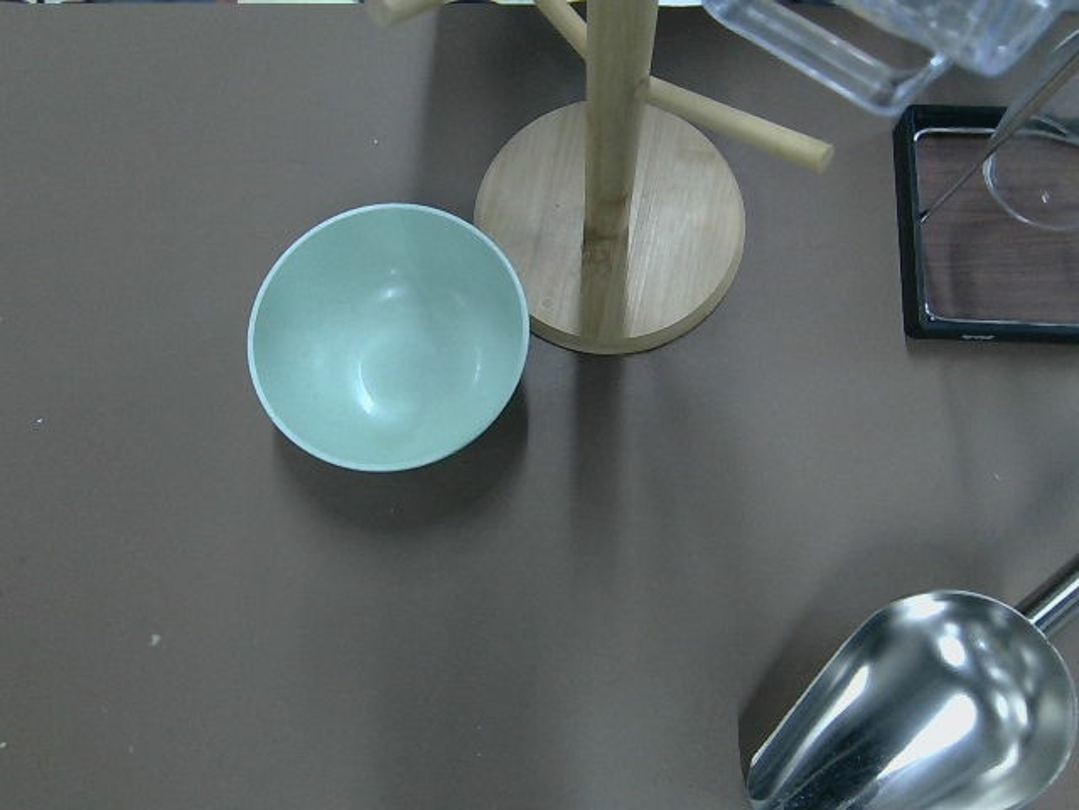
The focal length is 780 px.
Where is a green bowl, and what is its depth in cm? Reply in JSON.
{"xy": [390, 334], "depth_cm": 42.5}
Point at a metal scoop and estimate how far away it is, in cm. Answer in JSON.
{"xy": [919, 707], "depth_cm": 36.0}
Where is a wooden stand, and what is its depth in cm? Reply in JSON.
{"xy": [614, 220], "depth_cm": 40.7}
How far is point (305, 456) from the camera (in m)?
0.42
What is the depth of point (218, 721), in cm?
38.8
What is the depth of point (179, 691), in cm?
39.2
